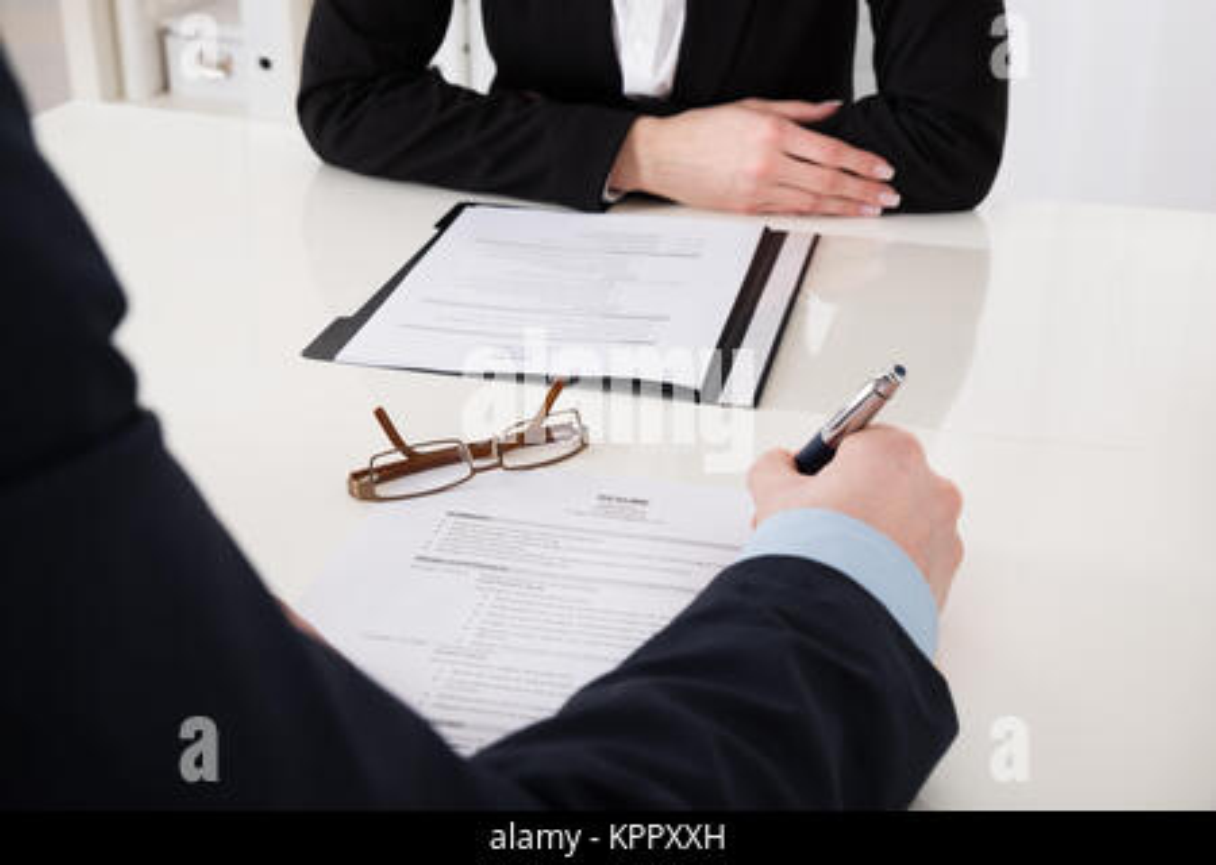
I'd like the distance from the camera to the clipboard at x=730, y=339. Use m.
1.241
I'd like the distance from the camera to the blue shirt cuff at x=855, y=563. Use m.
0.914
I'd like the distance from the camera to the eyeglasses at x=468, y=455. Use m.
1.092
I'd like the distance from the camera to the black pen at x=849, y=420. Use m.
1.032
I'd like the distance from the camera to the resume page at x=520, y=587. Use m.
0.994
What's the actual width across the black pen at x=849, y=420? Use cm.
1.3
